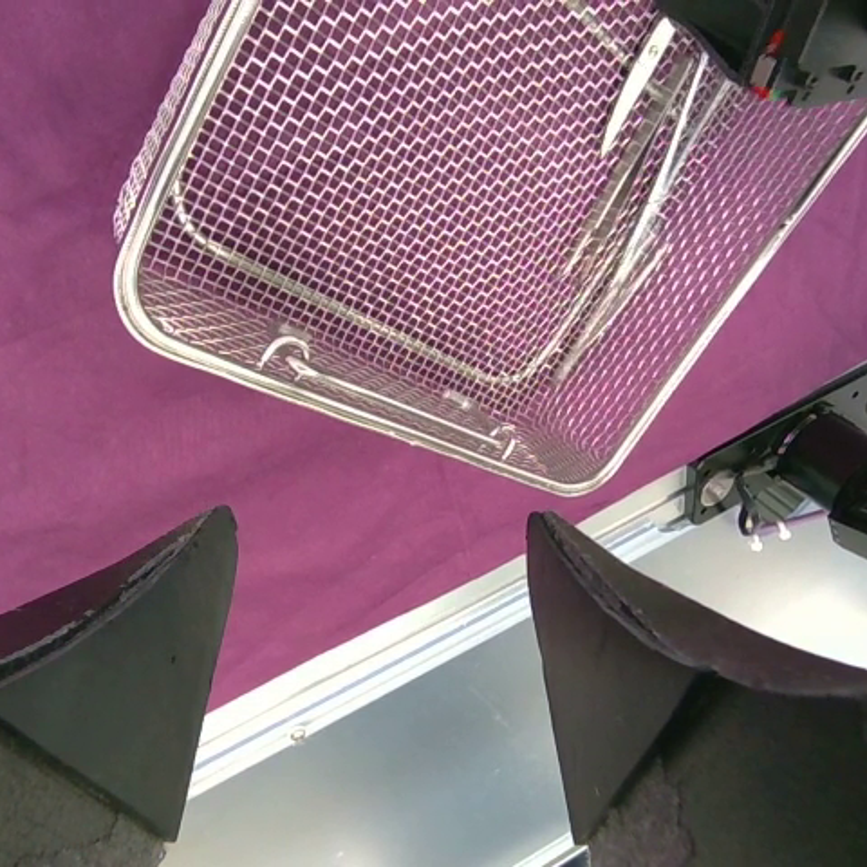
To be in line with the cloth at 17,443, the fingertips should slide 15.5 centimeters left.
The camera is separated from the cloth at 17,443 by 28.7 centimeters.
